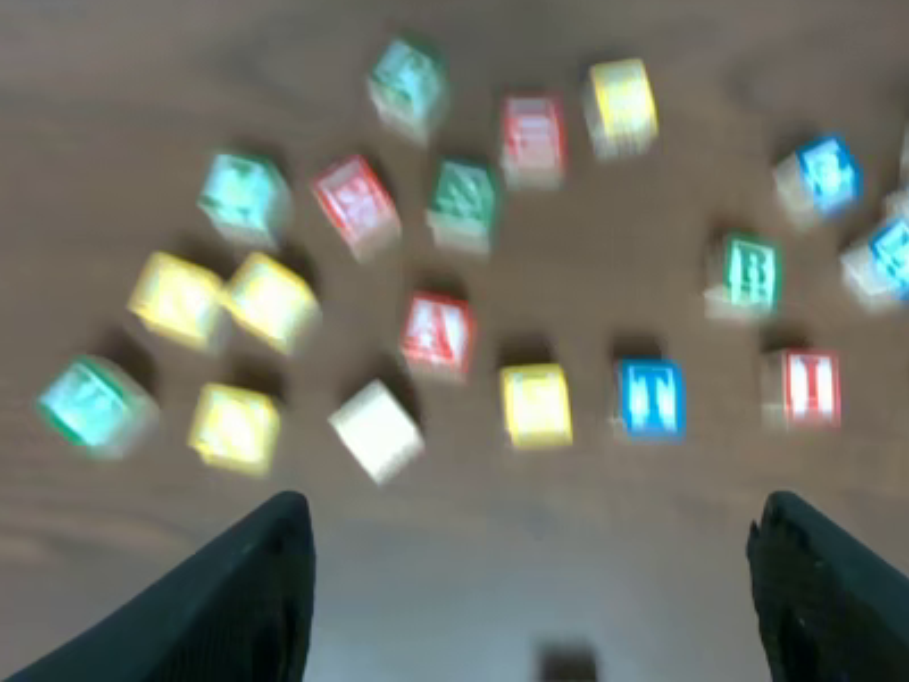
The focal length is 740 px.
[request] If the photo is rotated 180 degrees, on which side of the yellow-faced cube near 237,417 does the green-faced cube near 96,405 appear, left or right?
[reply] right
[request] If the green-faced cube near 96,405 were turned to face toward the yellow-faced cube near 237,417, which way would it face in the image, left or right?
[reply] right
